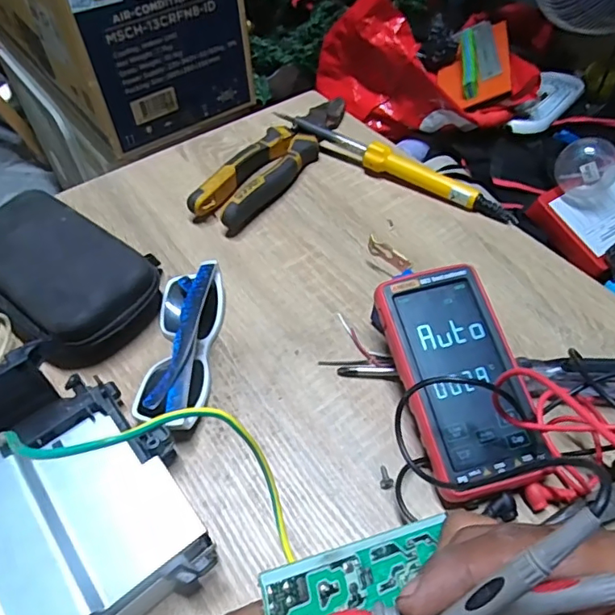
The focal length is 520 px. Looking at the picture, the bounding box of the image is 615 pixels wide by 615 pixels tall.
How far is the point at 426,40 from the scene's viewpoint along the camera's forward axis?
1.04 m

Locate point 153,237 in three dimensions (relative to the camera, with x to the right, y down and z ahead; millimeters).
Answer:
(-142, -64, 482)

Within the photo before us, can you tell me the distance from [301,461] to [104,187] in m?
0.35

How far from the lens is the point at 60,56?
0.80m

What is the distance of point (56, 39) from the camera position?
0.76 m

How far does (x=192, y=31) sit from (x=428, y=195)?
507 millimetres

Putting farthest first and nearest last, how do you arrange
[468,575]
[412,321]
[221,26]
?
[221,26], [412,321], [468,575]

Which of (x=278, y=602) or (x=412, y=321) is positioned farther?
(x=412, y=321)

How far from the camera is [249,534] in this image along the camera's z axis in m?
0.32

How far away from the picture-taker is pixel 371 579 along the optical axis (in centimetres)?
23.4

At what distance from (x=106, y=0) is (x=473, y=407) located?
69.3 centimetres

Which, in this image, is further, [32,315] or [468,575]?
[32,315]

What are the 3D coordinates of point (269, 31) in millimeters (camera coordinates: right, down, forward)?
(-75, -554, 1046)

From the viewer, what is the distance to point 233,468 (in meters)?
0.34

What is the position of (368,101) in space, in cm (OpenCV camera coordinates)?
(11.4, -38.6, 97.6)

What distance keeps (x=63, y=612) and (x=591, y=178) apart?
0.87m

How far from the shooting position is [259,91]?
1.09 m

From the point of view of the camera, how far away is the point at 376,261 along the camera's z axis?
45.4 cm

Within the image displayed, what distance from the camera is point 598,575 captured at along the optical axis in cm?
18.7

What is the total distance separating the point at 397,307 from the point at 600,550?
7.57 inches

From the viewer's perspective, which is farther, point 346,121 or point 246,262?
point 346,121

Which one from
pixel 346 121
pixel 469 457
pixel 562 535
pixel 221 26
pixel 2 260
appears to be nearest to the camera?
pixel 562 535

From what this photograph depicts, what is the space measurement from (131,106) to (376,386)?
2.113 ft
